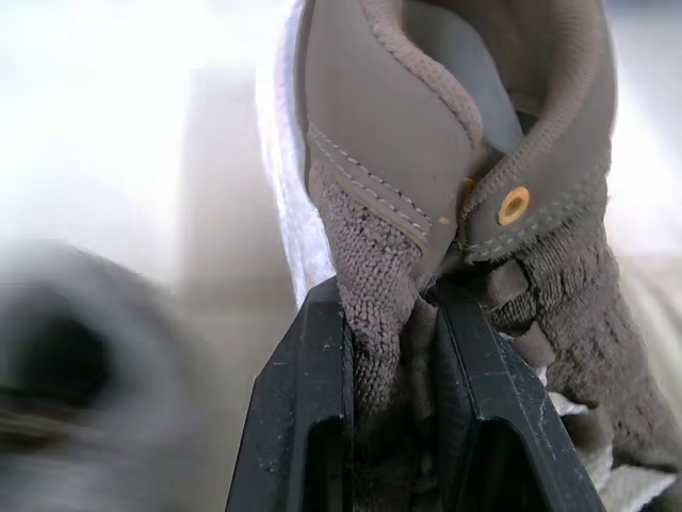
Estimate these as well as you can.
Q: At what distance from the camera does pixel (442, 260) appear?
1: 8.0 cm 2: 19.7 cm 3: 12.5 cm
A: 1
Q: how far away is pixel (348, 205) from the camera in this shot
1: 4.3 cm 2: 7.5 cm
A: 2
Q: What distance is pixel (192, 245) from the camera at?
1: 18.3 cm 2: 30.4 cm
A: 1
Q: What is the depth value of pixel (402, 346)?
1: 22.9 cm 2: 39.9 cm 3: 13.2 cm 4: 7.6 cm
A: 4
